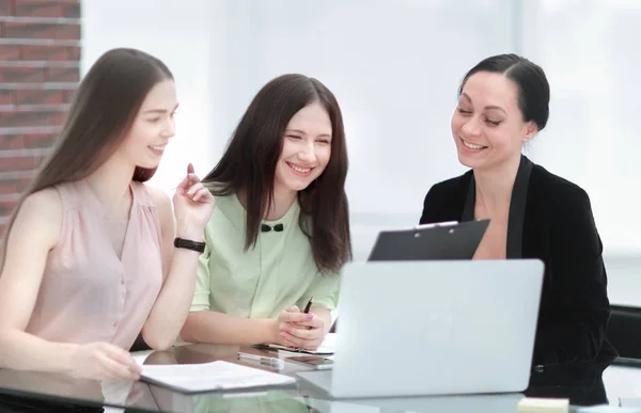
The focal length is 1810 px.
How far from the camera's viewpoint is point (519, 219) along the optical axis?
4.87 m

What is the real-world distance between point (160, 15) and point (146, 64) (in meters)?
5.82

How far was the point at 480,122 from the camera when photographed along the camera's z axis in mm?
4922

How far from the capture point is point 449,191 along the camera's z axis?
17.1ft

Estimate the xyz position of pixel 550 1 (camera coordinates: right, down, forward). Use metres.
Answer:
(1.20, -1.07, 9.46)

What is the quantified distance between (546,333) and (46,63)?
389 centimetres

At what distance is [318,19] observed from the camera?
408 inches

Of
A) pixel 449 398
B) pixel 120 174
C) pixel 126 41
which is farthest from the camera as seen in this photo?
pixel 126 41

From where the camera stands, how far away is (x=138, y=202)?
427 cm

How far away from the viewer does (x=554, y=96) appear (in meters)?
9.51

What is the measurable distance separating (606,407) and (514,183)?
68.0 inches

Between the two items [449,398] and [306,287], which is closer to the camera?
[449,398]

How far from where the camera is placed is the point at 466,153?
496 cm

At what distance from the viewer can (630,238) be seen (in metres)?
9.31

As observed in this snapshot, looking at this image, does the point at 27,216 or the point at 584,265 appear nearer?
the point at 27,216

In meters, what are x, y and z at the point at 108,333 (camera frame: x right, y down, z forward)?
(-0.47, 0.28, 4.05)

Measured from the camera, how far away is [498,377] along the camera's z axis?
349 centimetres

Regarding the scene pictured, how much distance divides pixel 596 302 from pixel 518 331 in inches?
45.2

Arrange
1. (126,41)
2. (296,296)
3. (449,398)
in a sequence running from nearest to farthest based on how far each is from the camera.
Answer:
(449,398), (296,296), (126,41)

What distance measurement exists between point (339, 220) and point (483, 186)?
0.41 metres

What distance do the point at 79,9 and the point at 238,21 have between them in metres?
2.77

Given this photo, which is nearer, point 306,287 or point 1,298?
point 1,298

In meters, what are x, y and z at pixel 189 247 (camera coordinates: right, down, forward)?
(-0.32, 0.10, 4.37)
